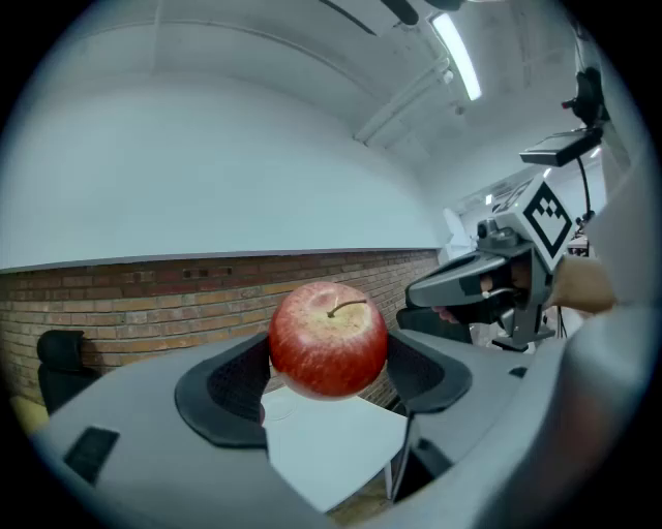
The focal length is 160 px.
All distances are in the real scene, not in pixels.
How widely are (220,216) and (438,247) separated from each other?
9.328 feet

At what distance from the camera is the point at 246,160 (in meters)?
0.666

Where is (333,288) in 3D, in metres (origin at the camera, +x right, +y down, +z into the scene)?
(0.002, 0.016, 0.091)

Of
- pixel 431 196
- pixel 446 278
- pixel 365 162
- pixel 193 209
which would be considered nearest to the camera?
pixel 446 278

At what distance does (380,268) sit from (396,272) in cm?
28.7

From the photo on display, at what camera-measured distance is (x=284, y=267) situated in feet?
2.710

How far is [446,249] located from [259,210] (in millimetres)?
3062

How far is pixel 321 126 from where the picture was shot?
117.2 centimetres

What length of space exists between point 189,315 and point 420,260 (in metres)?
2.377

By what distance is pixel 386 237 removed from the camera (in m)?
1.285

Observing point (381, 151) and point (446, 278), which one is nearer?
point (446, 278)

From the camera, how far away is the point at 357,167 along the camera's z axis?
1313mm

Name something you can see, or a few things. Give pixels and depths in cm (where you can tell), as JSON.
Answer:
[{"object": "apple", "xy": [330, 339], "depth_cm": 6.7}, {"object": "brick wall", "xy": [124, 311]}]

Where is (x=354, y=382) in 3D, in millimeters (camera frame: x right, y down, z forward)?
(12, 59, 64)

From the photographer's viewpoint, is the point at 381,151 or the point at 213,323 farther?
the point at 381,151

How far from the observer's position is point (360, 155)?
4.728ft

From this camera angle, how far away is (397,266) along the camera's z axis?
1553 mm

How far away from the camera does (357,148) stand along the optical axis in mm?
1453
